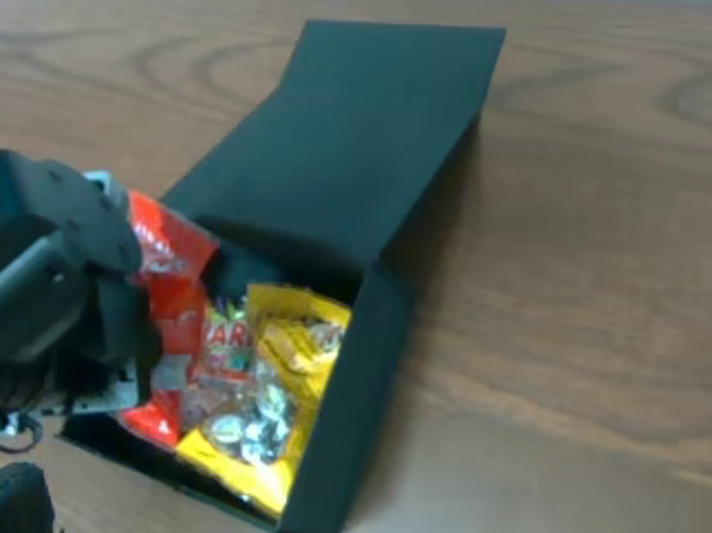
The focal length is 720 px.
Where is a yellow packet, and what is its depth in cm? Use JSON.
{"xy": [296, 320], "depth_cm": 52.3}
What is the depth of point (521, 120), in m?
0.56
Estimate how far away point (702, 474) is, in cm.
42.8
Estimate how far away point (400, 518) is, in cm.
48.2
